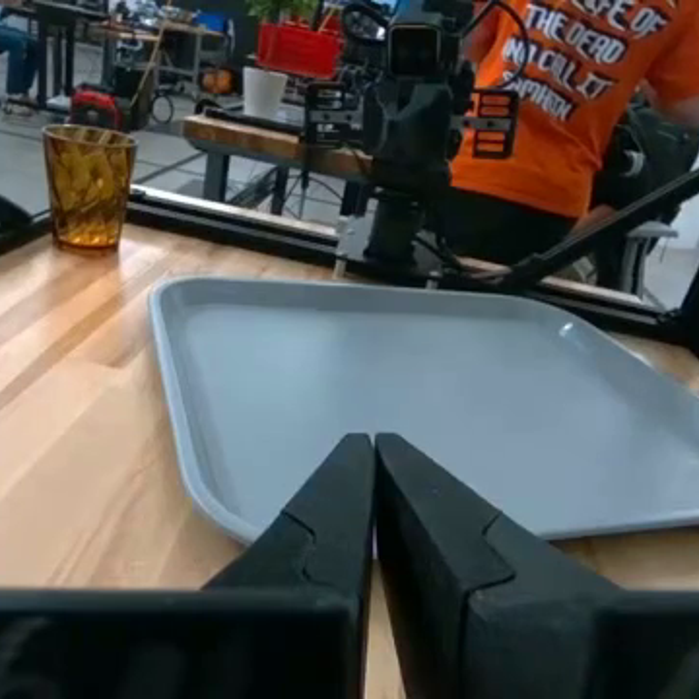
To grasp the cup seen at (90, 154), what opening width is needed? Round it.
About 3 inches

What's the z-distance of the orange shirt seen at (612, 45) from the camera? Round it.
About 47 inches

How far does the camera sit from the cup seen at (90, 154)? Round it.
About 24 inches

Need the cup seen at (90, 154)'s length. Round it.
About 5 inches

